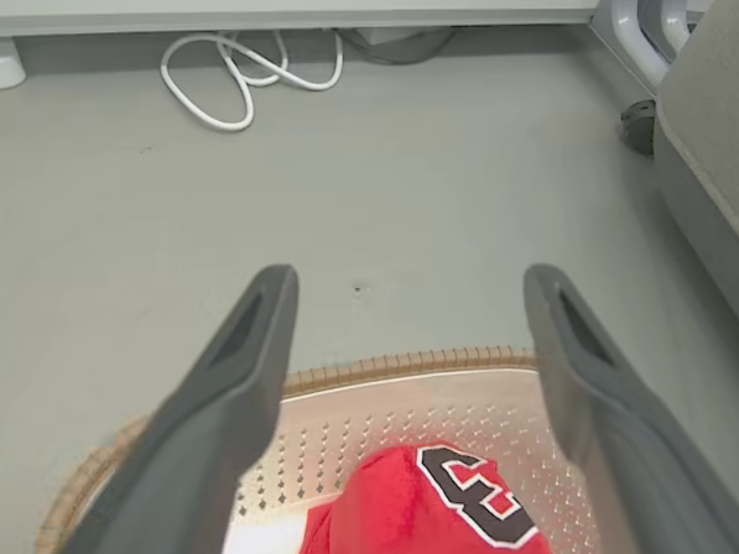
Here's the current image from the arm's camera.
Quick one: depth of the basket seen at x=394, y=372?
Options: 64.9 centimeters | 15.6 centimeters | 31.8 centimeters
31.8 centimeters
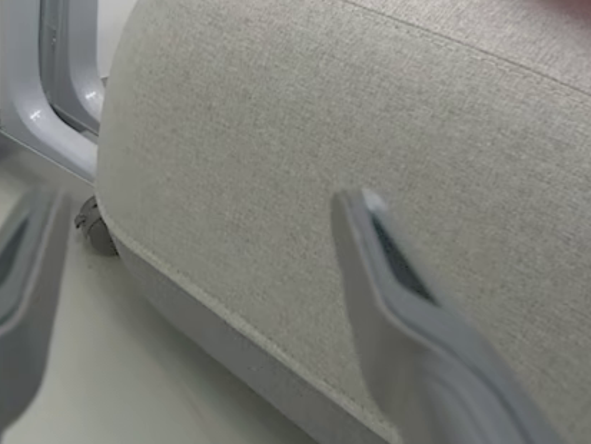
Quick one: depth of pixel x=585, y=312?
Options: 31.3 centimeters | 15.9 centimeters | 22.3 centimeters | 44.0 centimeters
31.3 centimeters
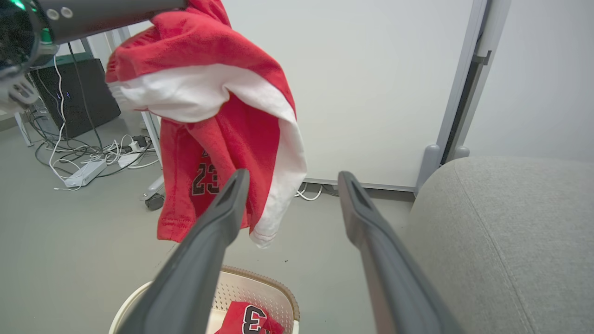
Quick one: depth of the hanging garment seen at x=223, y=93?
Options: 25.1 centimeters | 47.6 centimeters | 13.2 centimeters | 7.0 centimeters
13.2 centimeters
